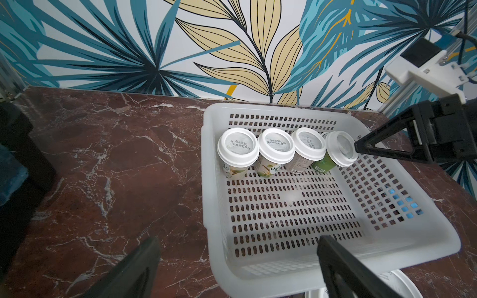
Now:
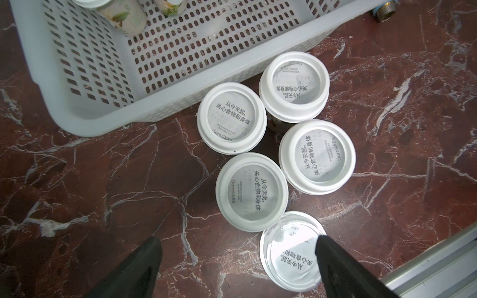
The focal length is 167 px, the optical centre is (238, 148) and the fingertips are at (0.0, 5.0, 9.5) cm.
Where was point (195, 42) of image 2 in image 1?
[278, 202]
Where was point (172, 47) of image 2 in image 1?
[260, 200]
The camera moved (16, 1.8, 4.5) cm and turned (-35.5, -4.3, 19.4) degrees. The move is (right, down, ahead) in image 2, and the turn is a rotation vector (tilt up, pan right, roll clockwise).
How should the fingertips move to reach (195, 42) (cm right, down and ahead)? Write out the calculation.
Same point in image 1: (278, 202)
Lens distortion: small
With the camera's turn undone = (278, 202) rotated by (35.5, 4.3, -19.4) degrees = (291, 77)
Parallax in x = 291 - 195 = 96 px
Pixels from centre = 291 - 238 = 53 px
Depth = (focal length × move right - pixels from centre × move ahead) / parallax = (167 × 16 - 53 × 4.5) / 96 = (2672 - 238.5) / 96 = 2433.5 / 96 = 25.3 cm
Right of the camera ≈ -6.4 cm
Down from the camera ≈ -15.0 cm
From the fingertips = (right, down, depth) - fingertips = (-6.4, -15.0, 25.3) - (0.0, 5.0, 9.5) = (-6.4, -20.0, 15.8) cm
Between the fingers? no
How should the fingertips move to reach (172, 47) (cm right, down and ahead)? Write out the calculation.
Same point in image 1: (260, 200)
Lens distortion: small
With the camera's turn undone = (260, 200) rotated by (35.5, 4.3, -19.4) degrees = (272, 82)
Parallax in x = 272 - 172 = 100 px
Pixels from centre = 272 - 238 = 34 px
Depth = (focal length × move right - pixels from centre × move ahead) / parallax = (167 × 16 - 34 × 4.5) / 100 = (2672 - 153) / 100 = 2519 / 100 = 25.2 cm
Right of the camera ≈ -9.9 cm
Down from the camera ≈ -14.2 cm
From the fingertips = (right, down, depth) - fingertips = (-9.9, -14.2, 25.2) - (0.0, 5.0, 9.5) = (-9.9, -19.2, 15.7) cm
Between the fingers? no
